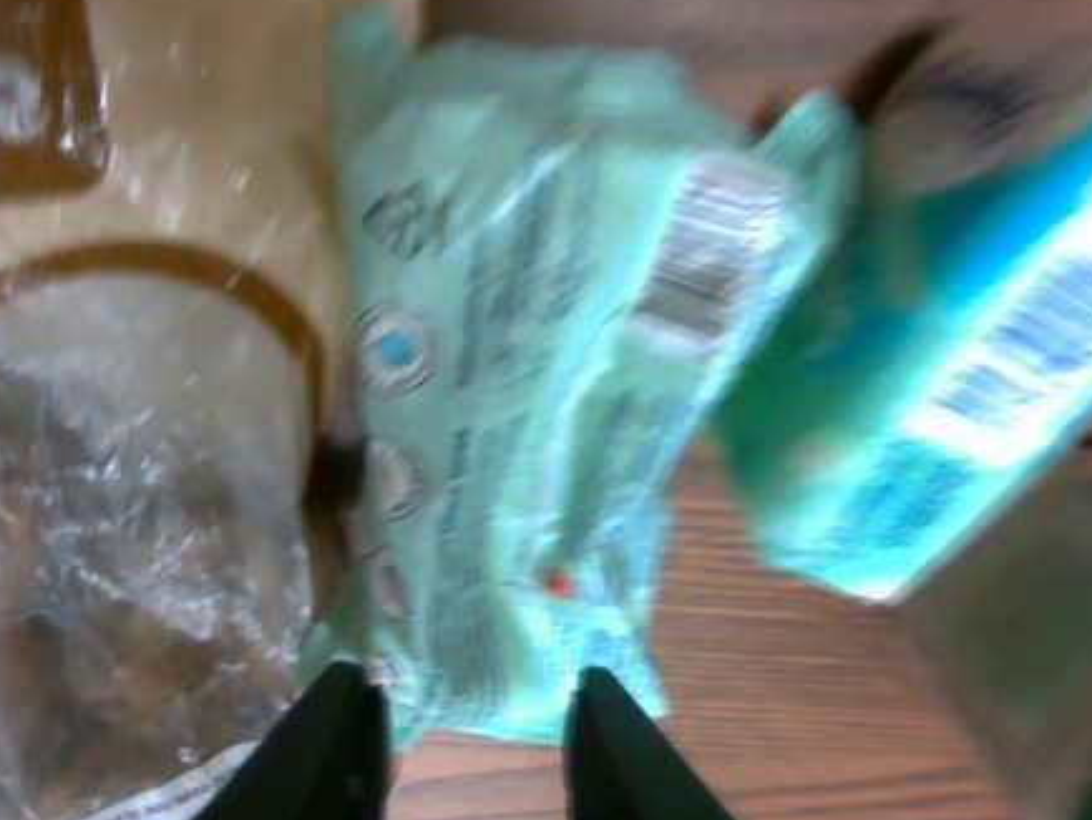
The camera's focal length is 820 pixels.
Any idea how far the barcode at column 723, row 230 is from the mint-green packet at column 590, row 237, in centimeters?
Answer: Around 1.7 cm
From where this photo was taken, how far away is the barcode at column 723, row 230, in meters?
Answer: Around 0.105 m
